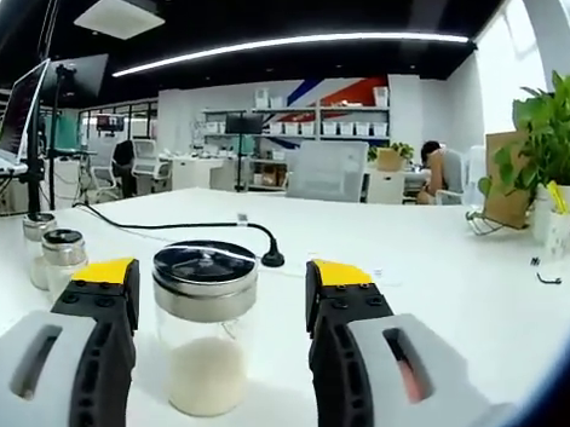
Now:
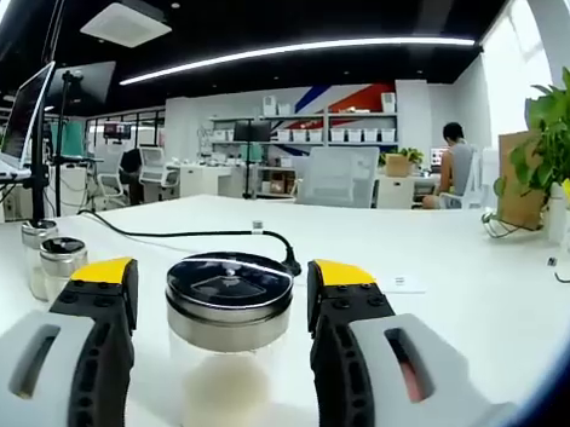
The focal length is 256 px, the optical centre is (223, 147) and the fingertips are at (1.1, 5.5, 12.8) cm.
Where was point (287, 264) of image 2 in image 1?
[268, 254]
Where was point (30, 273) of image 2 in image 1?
[31, 265]
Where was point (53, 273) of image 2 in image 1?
[54, 263]
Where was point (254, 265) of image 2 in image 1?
[226, 252]
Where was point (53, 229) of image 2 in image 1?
[52, 222]
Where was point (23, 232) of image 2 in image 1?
[24, 226]
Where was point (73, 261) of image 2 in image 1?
[71, 251]
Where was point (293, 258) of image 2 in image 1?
[276, 249]
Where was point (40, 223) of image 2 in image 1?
[39, 216]
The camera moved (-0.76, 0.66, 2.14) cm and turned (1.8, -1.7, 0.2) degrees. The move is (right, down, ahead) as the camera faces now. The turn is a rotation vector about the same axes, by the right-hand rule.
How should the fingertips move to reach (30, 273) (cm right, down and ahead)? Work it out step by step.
Same point in image 1: (31, 265)
Lens distortion: large, but it mostly cancels out here
Without the rotation = (31, 265) rotated by (-1.8, 1.7, -0.2) degrees = (40, 273)
Parallax in x = 40 - 30 = 10 px
Pixels from centre = 40 - 223 = -183 px
Depth = (focal length * move right - pixels from centre * move ahead) / parallax = (256 * (-0.76) - (-183) * 2.14) / 10 = (-194.56 - (-391.62)) / 10 = 197.06 / 10 = 19.7 cm
Right of the camera ~ -21.4 cm
Down from the camera ~ 14.1 cm
Offset = (right, down, depth) - fingertips = (-21.4, 14.1, 19.7) - (1.1, 5.5, 12.8) = (-22.5, 8.6, 6.9) cm
Between the fingers? no
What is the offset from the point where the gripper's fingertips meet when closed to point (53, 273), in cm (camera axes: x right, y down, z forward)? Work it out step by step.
Same point in image 1: (54, 263)
Lens distortion: too large to triangulate
Depth ~ 15.6 cm
Right of the camera ~ -13.9 cm
Down from the camera ~ 10.4 cm
Offset = (right, down, depth) - fingertips = (-13.9, 10.4, 15.6) - (1.1, 5.5, 12.8) = (-15.0, 4.9, 2.8) cm
Between the fingers? no
